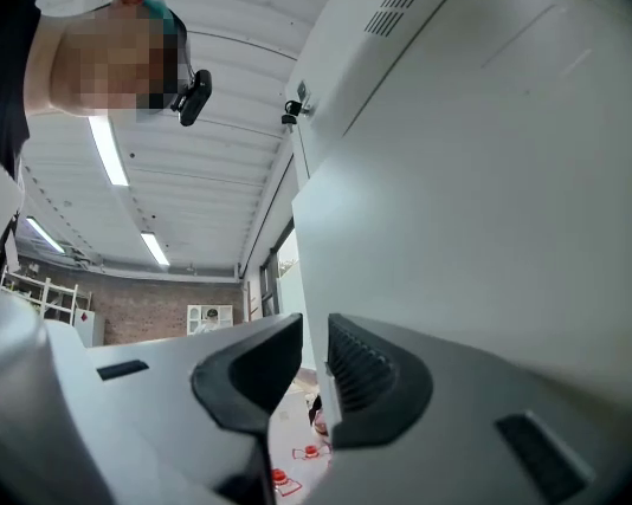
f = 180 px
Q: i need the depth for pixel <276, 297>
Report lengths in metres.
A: approx. 3.007 m
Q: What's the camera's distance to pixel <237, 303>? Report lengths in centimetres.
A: approx. 429.5 cm
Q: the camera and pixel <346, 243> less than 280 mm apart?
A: yes
